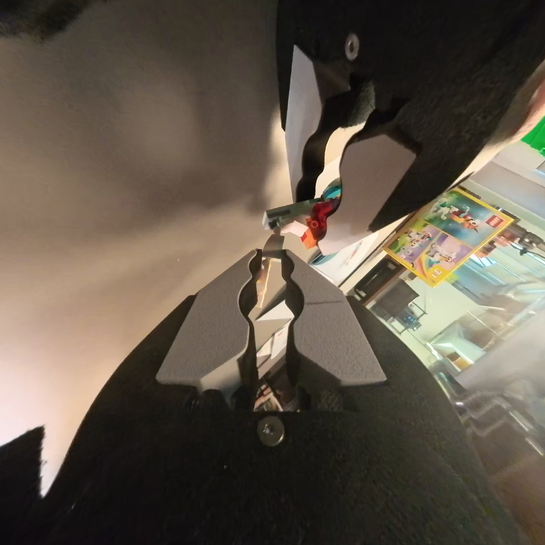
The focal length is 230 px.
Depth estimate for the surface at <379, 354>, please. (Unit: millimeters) Looking through the camera, the surface at <379, 354> is about 71 millimeters away.
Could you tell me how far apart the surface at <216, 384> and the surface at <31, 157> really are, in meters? The estimated distance from the surface at <31, 157> to the surface at <216, 384> is 0.103 meters.
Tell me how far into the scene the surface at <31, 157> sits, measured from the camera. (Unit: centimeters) The distance from the camera to the surface at <31, 157> is 8.2 centimeters.
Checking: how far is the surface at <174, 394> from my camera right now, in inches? From where the picture was taken, the surface at <174, 394> is about 2.4 inches away.
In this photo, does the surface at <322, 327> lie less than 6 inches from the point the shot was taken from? Yes.
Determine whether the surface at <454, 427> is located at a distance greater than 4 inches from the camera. No.
